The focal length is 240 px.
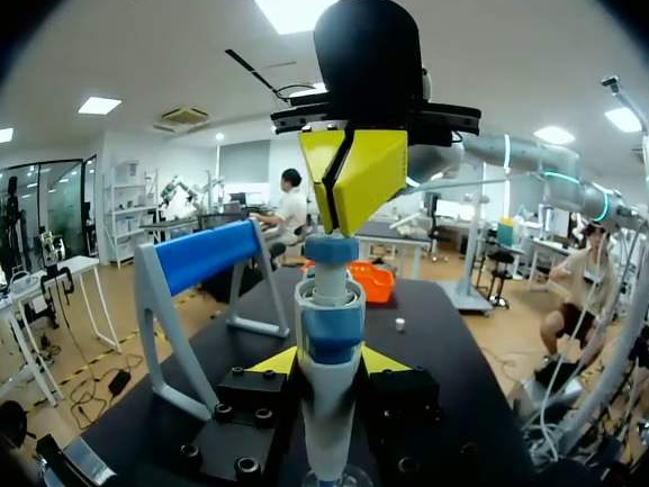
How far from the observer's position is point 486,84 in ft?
6.218

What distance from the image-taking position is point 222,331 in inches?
20.63

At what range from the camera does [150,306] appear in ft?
0.741

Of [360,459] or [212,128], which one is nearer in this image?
[360,459]

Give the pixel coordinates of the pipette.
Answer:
(330, 350)

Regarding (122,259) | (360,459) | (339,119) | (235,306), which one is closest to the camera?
(339,119)

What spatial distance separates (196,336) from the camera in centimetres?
48.3

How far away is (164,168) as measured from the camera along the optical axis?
13.944 feet

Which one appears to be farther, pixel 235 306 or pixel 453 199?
pixel 453 199

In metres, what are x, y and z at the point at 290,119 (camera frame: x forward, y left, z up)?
(0.145, 0.023, 0.084)

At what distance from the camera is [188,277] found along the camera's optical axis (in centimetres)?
28.1

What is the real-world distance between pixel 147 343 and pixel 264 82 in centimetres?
326.0

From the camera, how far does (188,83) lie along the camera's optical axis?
2.170m

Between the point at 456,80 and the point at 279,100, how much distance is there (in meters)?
2.586

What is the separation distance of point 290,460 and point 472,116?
0.406m

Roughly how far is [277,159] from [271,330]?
5751 millimetres

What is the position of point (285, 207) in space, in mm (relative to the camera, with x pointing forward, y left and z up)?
(2715, 452, 417)

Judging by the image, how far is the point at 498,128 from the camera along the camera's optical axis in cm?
310.3
